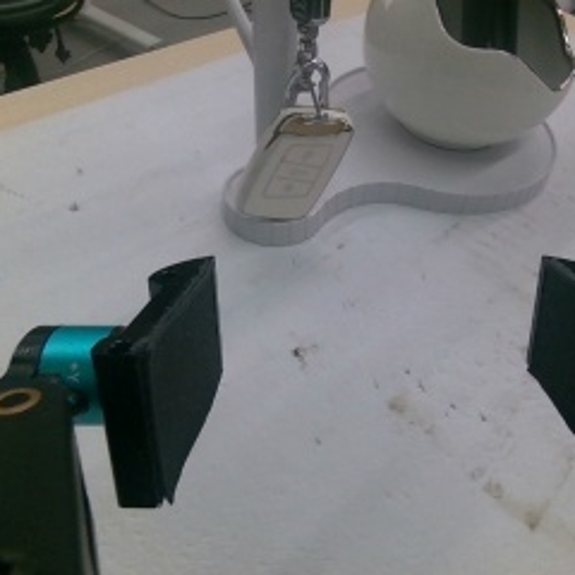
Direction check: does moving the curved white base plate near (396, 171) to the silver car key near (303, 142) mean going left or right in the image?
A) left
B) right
A
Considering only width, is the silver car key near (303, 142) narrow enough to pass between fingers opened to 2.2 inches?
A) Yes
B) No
A
